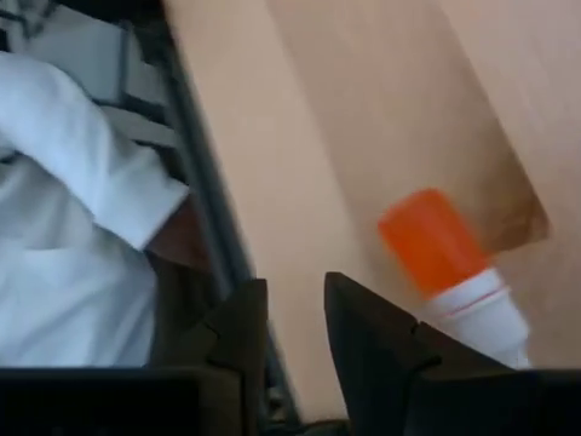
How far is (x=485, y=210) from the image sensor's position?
104mm

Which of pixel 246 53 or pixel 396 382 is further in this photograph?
pixel 246 53

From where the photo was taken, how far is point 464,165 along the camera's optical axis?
0.106 m

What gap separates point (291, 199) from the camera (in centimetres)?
13.5

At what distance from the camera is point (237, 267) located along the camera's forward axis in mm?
149

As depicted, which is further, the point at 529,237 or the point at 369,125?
the point at 369,125

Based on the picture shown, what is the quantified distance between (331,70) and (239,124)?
0.131 ft

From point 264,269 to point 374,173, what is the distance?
5.2 cm

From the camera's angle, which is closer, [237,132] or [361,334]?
[361,334]

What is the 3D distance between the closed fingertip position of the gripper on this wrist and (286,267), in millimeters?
27

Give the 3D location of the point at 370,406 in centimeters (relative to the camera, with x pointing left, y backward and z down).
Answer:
(-1.5, -7.5, 3.6)

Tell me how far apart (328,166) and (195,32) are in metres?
0.086

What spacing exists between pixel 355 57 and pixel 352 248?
5.9 centimetres

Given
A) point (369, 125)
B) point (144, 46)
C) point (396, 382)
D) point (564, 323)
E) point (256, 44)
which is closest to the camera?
point (396, 382)

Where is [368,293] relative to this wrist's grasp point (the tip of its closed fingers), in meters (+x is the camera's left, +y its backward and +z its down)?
(-0.016, 0.019, -0.002)

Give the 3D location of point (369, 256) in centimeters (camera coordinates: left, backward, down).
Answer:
(-2.3, -12.0, 1.1)

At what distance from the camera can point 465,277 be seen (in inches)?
3.95

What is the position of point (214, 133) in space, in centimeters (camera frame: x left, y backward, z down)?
(3.0, -15.4, -3.3)

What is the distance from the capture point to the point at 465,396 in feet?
0.155

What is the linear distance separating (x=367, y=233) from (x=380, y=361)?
0.055 m

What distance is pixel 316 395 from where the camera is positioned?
5.12 inches

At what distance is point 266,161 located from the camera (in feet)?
0.460

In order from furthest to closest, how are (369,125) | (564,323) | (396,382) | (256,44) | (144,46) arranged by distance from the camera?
(144,46), (256,44), (369,125), (564,323), (396,382)

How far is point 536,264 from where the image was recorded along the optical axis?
3.80 inches

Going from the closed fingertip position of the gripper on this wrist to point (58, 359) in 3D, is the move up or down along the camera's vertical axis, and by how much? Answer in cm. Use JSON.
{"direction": "down", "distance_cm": 6.0}

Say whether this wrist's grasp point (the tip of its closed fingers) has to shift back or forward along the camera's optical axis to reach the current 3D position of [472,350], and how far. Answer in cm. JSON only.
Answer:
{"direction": "back", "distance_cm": 4.4}

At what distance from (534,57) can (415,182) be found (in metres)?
0.039
